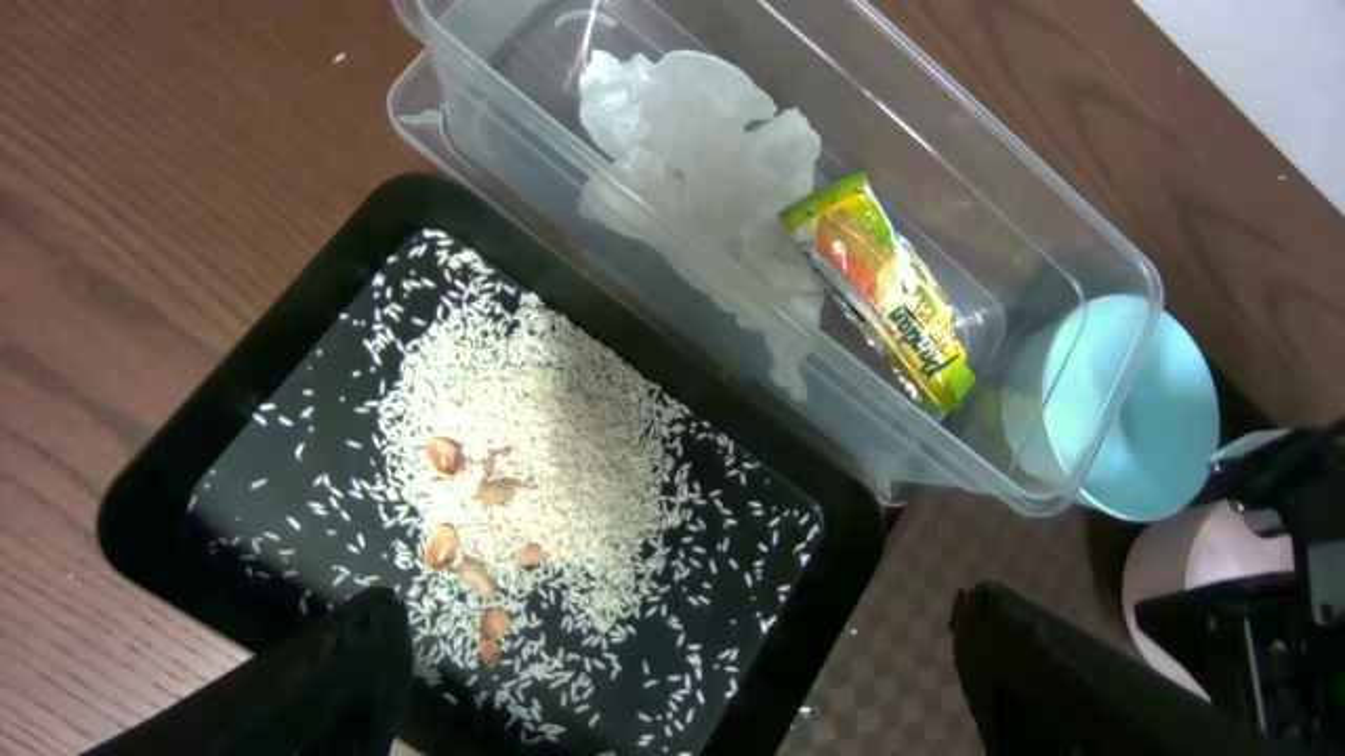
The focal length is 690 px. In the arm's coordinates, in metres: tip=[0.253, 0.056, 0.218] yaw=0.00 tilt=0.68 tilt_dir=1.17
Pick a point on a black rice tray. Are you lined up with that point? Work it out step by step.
Black rice tray: pixel (694, 536)
Spot straight below the gripper: (524, 528)
Gap right in the picture: about 0.081 m
Gap up in the picture: about -0.004 m
Picture right, in the arm's axes = (cos(yaw), sin(yaw)) = (cos(0.00), sin(0.00)) = (1.000, 0.000)
Picture up, in the arm's axes = (-sin(yaw), cos(yaw)) = (0.000, 1.000)
Move = gap right * picture right + gap up * picture up = 0.081 * (1.000, 0.000) + (-0.004) * (0.000, 1.000) = (0.081, -0.004) m
Goal = tip + move = (0.253, 0.056) + (0.081, -0.004) = (0.334, 0.052) m
Length of the move = sqrt(0.081^2 + (-0.004)^2) = 0.081 m
Lined up (within 0.02 m)? 0.081 >= 0.02, so no
